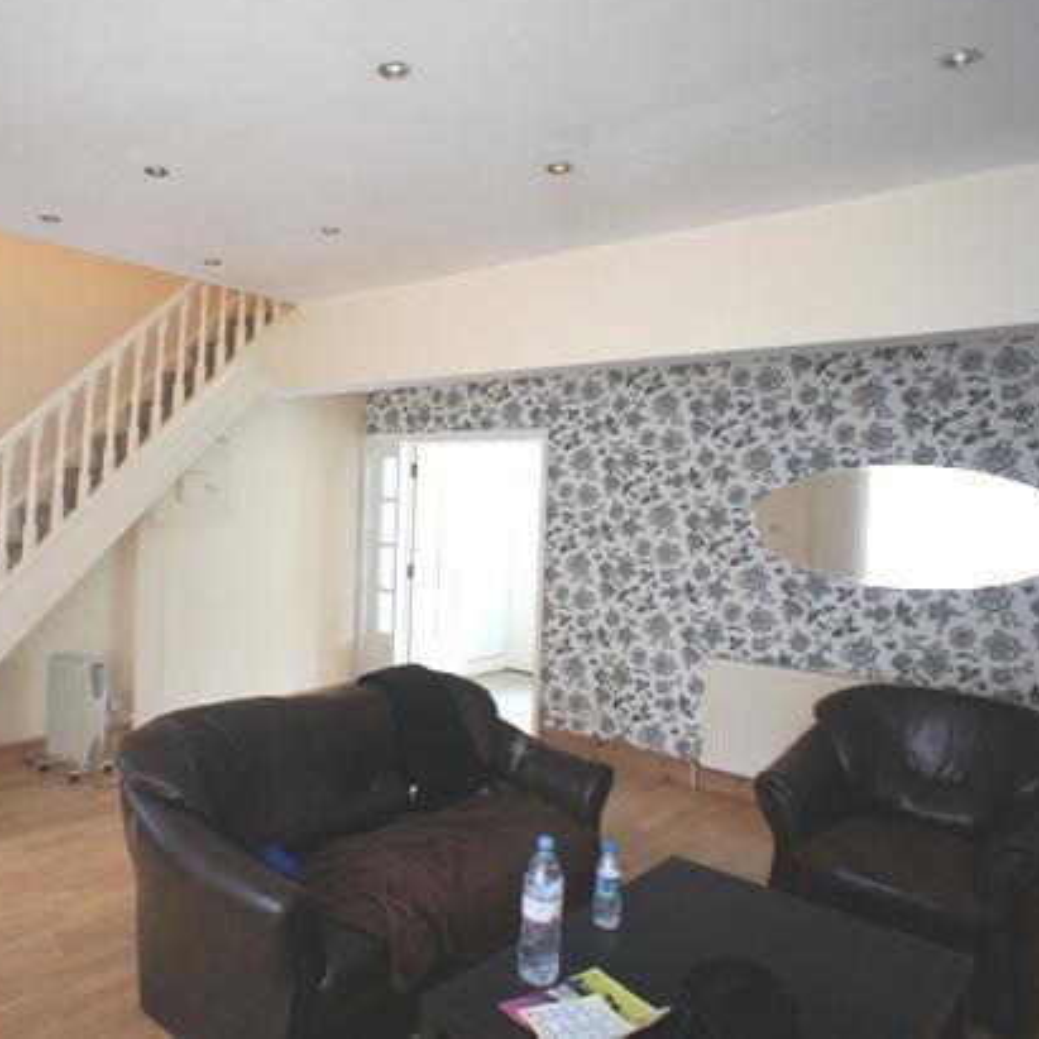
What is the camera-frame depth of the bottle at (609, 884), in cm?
273.0
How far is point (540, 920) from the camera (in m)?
2.383
